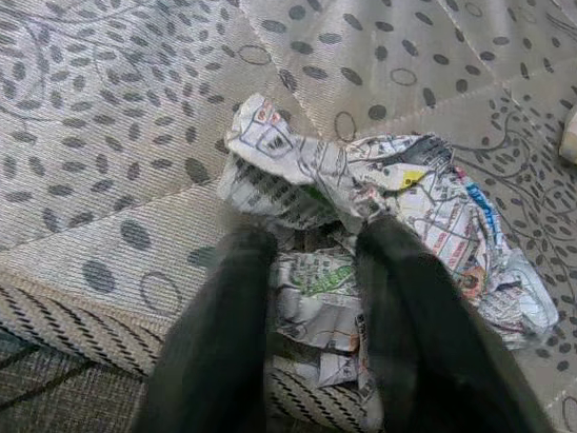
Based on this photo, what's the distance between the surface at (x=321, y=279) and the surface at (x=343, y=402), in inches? 1.1 in.
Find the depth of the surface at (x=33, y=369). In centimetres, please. 8.4 cm.
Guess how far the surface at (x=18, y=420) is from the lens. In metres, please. 0.087 m.
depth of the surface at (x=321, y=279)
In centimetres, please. 10.4 cm.
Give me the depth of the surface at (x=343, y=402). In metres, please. 0.092 m.
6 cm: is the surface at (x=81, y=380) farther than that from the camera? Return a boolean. True
